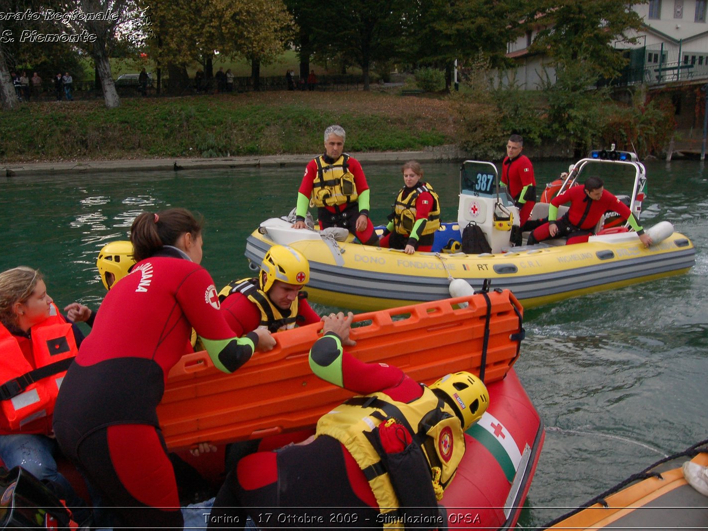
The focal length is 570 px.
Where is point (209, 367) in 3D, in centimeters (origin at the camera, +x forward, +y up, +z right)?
(283, -51, -72)

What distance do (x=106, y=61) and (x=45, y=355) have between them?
2280 centimetres

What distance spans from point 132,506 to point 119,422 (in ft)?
1.23

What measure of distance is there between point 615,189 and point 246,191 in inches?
372

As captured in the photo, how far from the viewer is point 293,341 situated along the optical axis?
297 centimetres

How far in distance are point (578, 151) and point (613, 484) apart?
67.5 feet

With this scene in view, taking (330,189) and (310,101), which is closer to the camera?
(330,189)

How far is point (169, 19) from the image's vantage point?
21.8 m

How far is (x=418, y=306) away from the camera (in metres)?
3.38

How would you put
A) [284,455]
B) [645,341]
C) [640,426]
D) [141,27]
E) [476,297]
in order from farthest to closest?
[141,27] > [645,341] > [640,426] > [476,297] > [284,455]

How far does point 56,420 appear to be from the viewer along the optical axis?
213 cm

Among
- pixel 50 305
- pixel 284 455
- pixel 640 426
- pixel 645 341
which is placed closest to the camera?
pixel 284 455

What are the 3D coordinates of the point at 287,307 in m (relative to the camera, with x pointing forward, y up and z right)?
(3.43, -0.25, -0.40)

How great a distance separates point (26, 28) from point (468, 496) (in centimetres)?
2364

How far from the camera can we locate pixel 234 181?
16077 millimetres

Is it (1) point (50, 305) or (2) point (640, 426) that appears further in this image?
(2) point (640, 426)

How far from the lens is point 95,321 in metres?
2.24

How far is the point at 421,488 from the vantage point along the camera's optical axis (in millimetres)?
2197

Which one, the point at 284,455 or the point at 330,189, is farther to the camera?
the point at 330,189

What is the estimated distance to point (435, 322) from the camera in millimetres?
3399

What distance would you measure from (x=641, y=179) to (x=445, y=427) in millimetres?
6748

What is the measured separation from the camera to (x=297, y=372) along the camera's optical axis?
118 inches

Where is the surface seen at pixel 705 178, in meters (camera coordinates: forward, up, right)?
(16.55, 2.49, 10.05)
